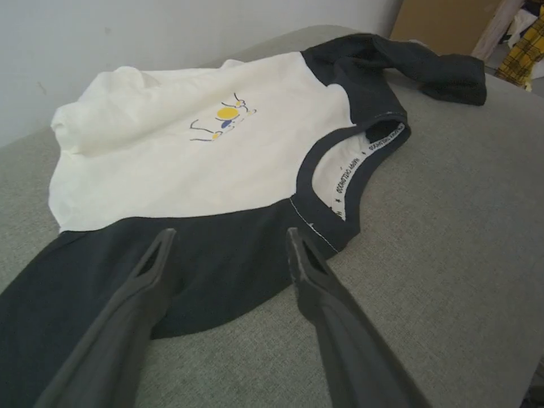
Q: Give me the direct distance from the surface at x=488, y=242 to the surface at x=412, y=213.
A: 7 centimeters
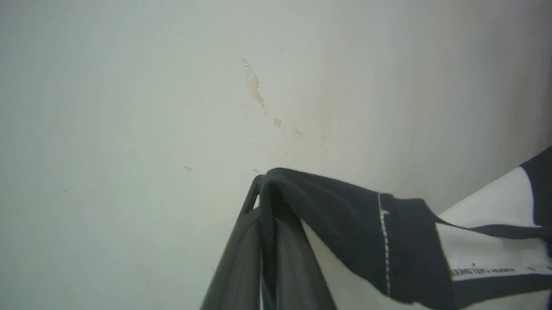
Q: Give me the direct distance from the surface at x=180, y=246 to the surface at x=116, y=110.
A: 26 centimeters
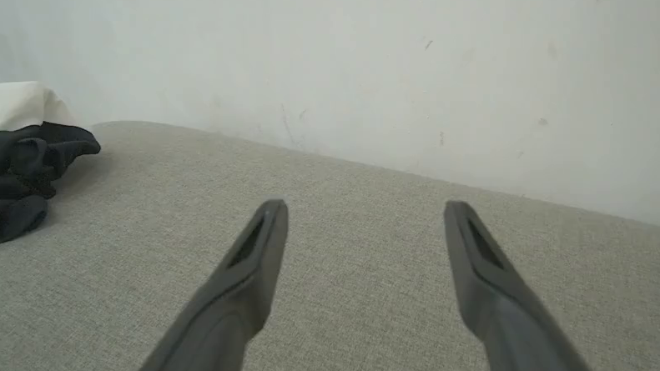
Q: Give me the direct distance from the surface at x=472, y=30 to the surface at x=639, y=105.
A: 20 centimeters
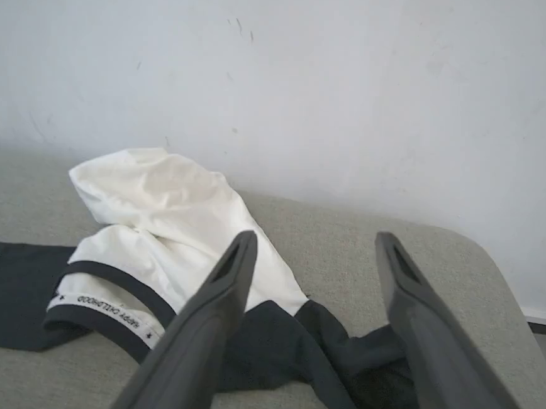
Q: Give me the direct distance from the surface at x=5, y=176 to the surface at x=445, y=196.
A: 67 centimeters
